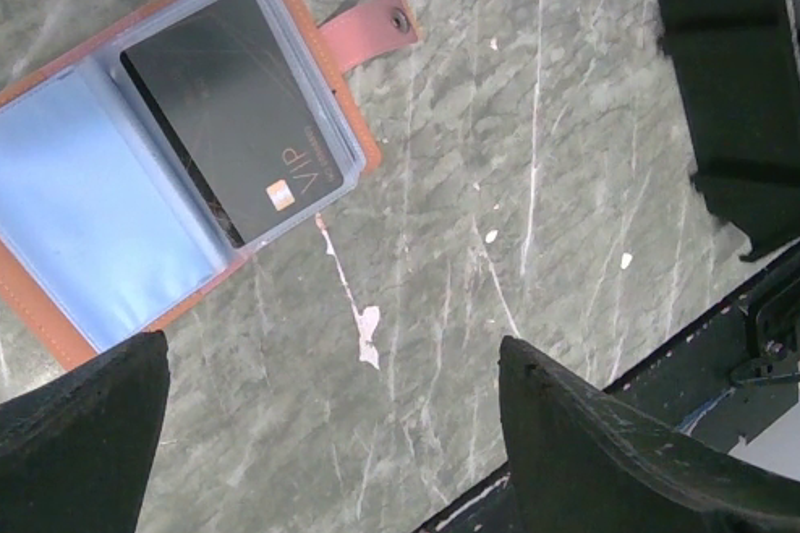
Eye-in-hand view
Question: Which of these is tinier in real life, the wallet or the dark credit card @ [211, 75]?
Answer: the dark credit card

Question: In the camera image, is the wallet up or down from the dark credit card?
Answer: down

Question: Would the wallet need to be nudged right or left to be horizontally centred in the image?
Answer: right

